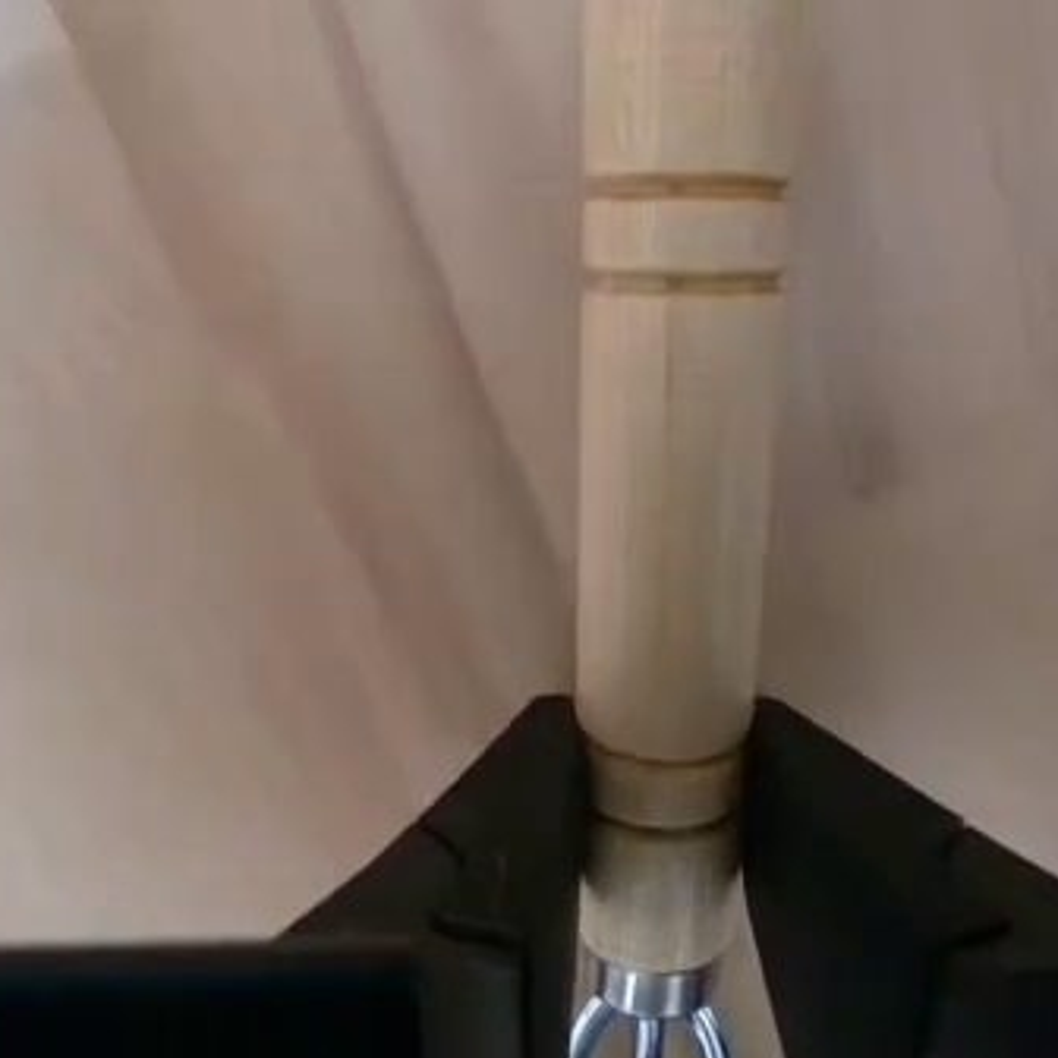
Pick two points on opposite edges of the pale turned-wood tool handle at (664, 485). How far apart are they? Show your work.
Actual size ≈ 1.6 cm
Edge pixels: (579, 484), (765, 487)
Apparent size = √((765 - 579)² + (487 - 484)²) = 186 px
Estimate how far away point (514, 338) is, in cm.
10.1
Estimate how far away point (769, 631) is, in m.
0.109
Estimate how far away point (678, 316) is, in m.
0.082
